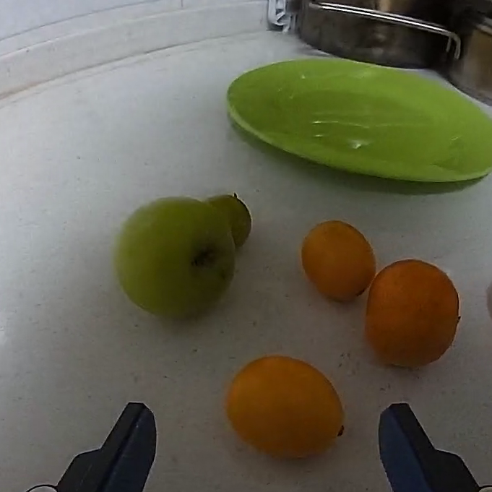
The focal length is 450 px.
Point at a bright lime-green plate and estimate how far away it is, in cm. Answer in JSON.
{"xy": [366, 132], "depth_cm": 31.2}
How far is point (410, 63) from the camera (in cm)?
45.6
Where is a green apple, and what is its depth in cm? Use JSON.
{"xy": [176, 256], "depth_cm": 16.0}
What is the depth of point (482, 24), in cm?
35.7
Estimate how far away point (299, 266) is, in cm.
21.5
